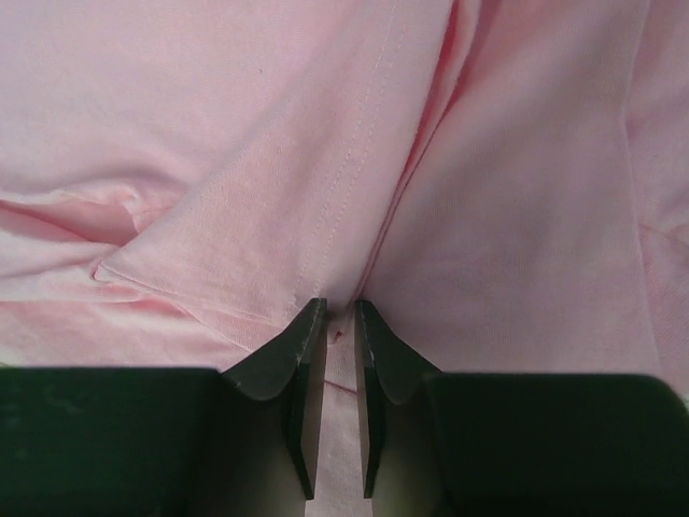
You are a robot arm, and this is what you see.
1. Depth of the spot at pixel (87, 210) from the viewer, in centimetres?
around 19.3 centimetres
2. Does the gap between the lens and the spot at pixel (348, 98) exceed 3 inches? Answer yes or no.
yes
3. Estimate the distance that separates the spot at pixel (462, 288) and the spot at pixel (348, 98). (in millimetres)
around 73 millimetres
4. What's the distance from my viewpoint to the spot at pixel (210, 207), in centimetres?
around 15.5 centimetres
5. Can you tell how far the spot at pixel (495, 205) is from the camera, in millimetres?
around 129 millimetres
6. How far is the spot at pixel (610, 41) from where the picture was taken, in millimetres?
around 108 millimetres
